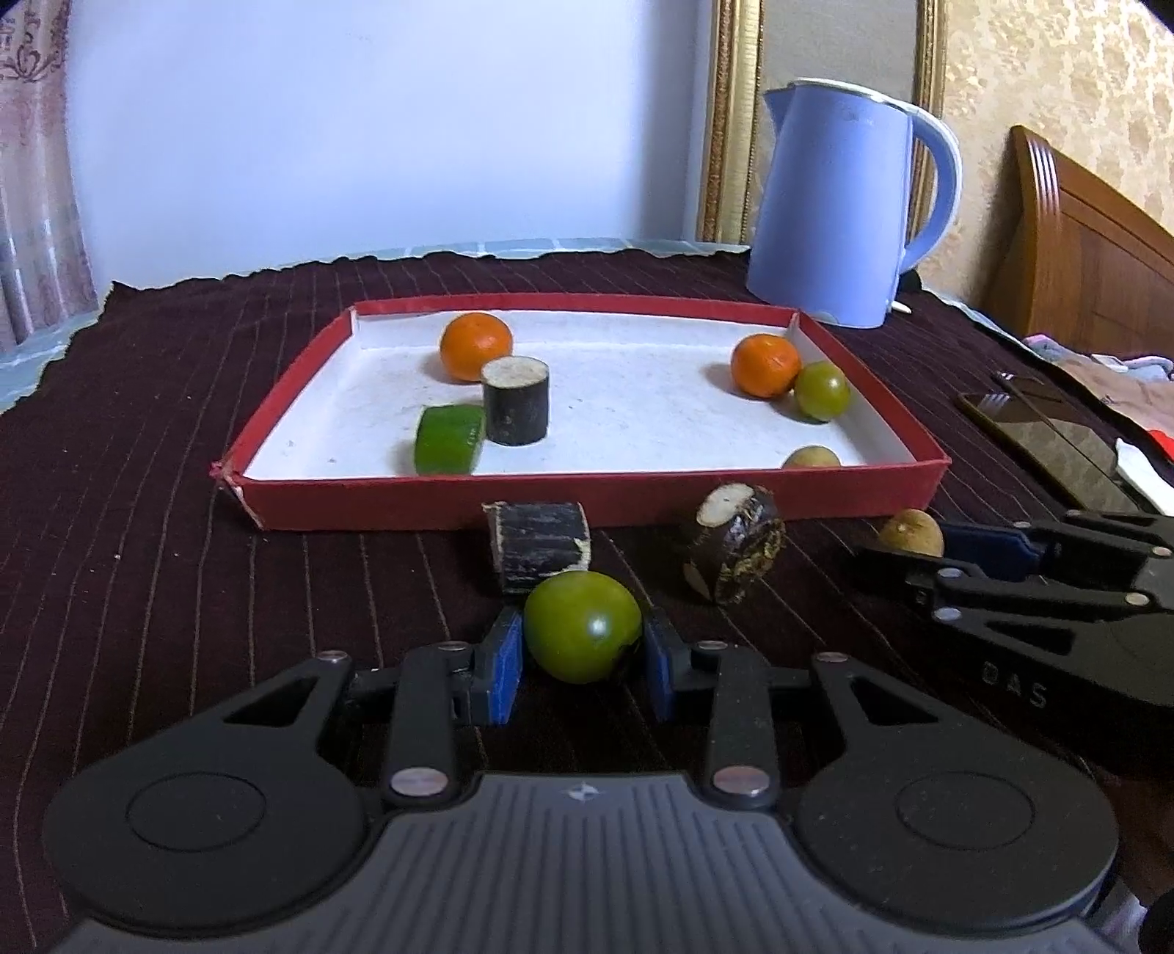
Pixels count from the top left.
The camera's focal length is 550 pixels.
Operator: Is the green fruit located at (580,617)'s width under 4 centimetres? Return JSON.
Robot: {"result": true}
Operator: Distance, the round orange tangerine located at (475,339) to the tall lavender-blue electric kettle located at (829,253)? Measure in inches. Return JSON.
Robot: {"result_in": 13}
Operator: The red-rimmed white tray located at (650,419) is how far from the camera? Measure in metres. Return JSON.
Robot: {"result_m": 0.29}
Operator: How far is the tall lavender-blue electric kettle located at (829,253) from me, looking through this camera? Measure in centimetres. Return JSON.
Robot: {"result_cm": 43}
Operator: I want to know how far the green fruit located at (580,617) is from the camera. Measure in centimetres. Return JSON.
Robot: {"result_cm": 14}
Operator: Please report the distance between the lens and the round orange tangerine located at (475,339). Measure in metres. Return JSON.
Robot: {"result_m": 0.30}
